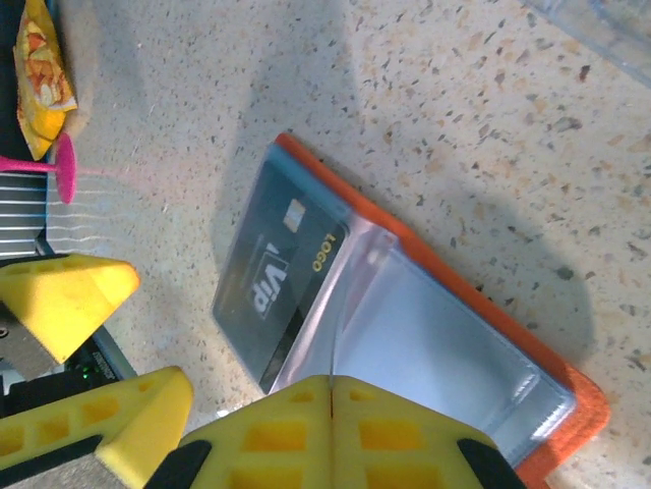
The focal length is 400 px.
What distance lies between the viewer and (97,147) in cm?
34.9

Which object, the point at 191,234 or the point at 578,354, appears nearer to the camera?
the point at 578,354

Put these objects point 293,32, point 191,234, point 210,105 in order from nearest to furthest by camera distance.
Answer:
point 293,32
point 210,105
point 191,234

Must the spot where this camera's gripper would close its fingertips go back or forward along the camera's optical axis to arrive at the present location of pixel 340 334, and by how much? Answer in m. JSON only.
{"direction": "forward", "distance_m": 0.051}

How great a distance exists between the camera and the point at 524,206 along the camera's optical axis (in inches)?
4.15

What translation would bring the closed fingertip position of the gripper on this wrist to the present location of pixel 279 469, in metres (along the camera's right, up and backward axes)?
(-0.008, 0.002, 0.035)

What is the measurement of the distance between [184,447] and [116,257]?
1.012 feet

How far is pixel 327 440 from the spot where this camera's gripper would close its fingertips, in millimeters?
30

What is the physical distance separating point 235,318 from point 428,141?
0.118 m

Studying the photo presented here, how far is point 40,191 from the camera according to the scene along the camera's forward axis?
55.0 cm

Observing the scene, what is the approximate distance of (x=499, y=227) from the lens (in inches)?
4.34

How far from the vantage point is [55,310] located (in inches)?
7.81

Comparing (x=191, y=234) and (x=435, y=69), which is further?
(x=191, y=234)

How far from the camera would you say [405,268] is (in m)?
0.124

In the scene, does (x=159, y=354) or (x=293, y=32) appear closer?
(x=293, y=32)

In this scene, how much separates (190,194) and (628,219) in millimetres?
208

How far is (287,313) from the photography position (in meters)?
0.158

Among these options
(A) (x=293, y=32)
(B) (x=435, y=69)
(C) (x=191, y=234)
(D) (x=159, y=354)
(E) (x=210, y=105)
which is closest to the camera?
(B) (x=435, y=69)

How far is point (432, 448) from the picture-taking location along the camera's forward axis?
0.200ft

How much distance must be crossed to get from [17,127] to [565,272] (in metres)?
0.644

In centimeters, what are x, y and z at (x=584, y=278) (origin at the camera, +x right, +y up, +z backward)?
(6.3, -0.7, -9.7)

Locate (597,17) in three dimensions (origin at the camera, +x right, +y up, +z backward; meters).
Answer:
(0.063, 0.054, -0.092)

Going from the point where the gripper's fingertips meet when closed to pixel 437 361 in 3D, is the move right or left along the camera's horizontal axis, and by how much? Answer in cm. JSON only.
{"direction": "right", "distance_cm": 3.2}

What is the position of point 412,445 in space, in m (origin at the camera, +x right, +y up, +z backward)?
(0.015, -0.036, -0.071)

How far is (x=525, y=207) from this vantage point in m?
0.105

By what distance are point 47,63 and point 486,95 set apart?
437 mm

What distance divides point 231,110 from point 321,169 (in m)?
0.077
